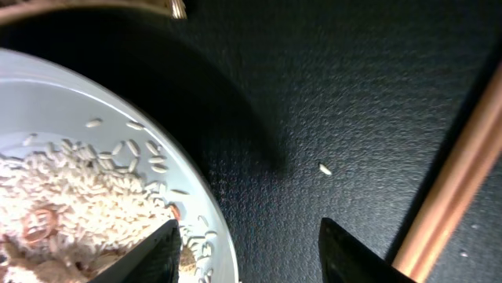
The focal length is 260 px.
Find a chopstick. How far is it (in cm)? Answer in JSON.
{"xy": [473, 156], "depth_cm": 10.3}
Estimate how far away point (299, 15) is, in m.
0.094
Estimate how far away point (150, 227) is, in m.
0.118
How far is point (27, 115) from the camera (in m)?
0.110
